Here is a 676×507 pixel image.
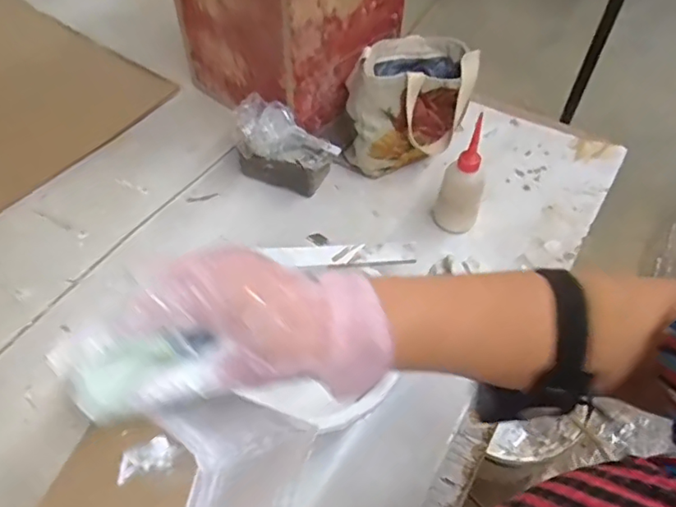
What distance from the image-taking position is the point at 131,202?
2.707 ft

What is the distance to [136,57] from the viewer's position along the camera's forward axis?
3.390 ft

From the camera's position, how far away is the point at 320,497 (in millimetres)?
574

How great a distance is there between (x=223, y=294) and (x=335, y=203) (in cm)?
59.3

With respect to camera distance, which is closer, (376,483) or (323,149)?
(376,483)

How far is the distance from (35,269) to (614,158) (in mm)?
871

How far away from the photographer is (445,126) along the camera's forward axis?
2.799ft

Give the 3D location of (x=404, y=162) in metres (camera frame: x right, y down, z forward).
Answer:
(0.104, -0.138, 0.865)

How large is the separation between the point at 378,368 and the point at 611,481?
128 millimetres

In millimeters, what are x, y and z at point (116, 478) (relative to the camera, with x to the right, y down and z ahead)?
(-108, 110, 266)

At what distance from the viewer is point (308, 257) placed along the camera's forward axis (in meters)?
0.651

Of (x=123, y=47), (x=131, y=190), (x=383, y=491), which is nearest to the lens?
(x=383, y=491)

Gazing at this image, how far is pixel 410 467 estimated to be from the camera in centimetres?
59.1

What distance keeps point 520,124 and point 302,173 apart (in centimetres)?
41.2

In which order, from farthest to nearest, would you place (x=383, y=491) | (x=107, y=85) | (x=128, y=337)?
1. (x=107, y=85)
2. (x=383, y=491)
3. (x=128, y=337)

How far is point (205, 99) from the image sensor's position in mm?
970

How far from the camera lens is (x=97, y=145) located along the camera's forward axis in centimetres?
91.3

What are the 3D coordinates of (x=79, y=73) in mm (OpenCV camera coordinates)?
(-418, -287, 957)

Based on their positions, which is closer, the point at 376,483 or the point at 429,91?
the point at 376,483

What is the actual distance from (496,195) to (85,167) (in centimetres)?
62.9

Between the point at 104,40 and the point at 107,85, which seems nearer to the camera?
the point at 107,85

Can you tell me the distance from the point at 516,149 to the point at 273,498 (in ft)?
2.596

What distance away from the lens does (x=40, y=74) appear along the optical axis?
3.146 feet
